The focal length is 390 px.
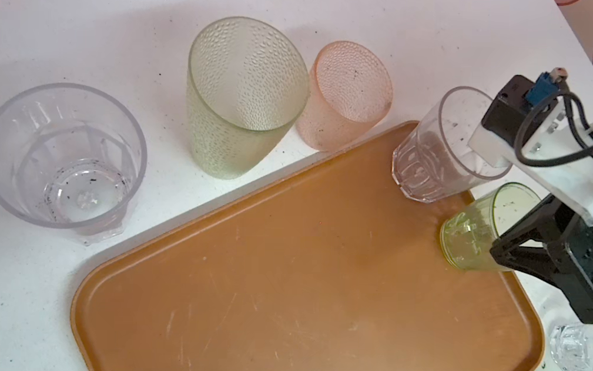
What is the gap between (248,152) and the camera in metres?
0.28

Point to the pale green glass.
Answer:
[468, 232]

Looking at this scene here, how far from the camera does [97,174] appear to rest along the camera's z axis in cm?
31.6

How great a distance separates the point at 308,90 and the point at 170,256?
6.36 inches

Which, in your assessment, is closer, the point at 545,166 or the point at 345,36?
the point at 545,166

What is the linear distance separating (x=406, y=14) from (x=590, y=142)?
31.3cm

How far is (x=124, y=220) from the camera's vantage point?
311 millimetres

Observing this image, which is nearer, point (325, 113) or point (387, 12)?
point (325, 113)

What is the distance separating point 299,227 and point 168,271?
0.12 metres

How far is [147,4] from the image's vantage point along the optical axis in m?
0.38

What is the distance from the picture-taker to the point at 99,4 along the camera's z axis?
36.2 cm

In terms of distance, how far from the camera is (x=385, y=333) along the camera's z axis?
351 millimetres

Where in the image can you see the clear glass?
(434,153)

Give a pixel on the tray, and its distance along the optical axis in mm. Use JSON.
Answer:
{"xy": [288, 317], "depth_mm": 327}

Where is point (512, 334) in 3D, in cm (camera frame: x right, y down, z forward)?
(22.4, 14.5, 39.7)

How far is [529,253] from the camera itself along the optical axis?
0.30 metres

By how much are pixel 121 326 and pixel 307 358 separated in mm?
146

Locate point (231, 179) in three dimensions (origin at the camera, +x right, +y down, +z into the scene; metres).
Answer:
(-0.057, -0.004, 0.348)

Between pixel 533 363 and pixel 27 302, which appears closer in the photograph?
pixel 27 302

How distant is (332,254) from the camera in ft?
1.18
